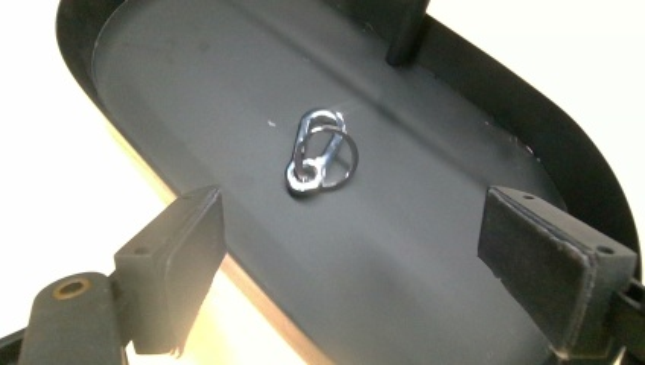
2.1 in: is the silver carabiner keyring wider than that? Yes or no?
No
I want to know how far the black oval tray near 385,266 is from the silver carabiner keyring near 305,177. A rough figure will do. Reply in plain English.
In the real scene, the black oval tray near 385,266 and the silver carabiner keyring near 305,177 are separated by 2 in, point to point.
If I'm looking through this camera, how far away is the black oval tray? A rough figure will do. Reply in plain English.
The camera is separated from the black oval tray by 6 in.
